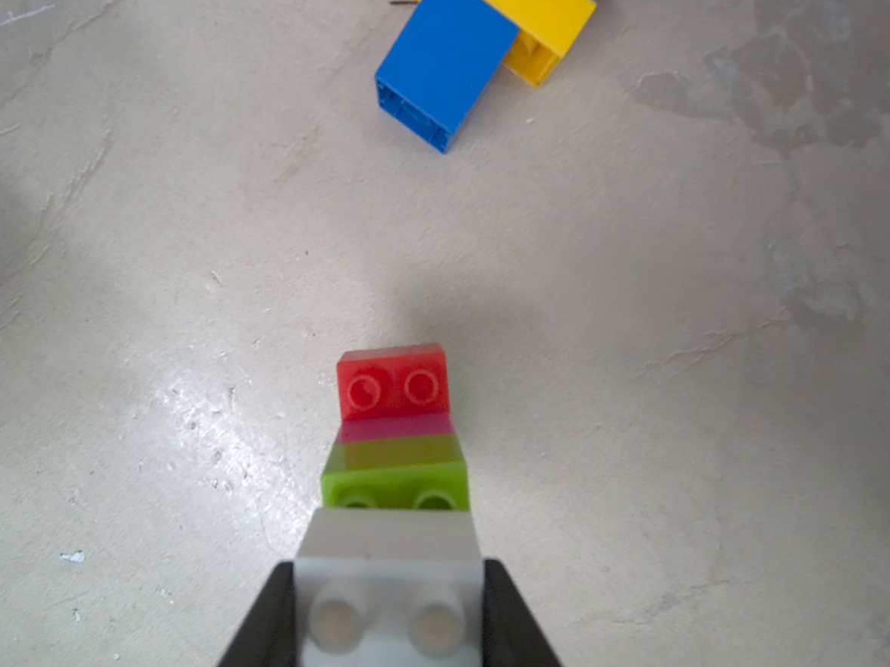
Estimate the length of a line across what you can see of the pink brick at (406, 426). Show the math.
Real size ≈ 3.4 cm
Edge pixels: (338, 433), (451, 422)
Size in the image = sqrt((451 - 338)^2 + (433 - 422)^2) = 114 px
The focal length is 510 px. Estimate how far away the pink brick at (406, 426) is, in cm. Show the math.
Distance from the camera = focal length * real size / size in the image = 510 * 3.4 / 114 = 15.2 cm
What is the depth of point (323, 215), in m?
0.202
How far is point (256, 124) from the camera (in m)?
0.200
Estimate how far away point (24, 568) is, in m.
0.213
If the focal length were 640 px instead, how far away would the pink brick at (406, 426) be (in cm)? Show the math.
Distance from the camera = focal length * real size / size in the image = 640 * 3.4 / 114 = 19.1 cm
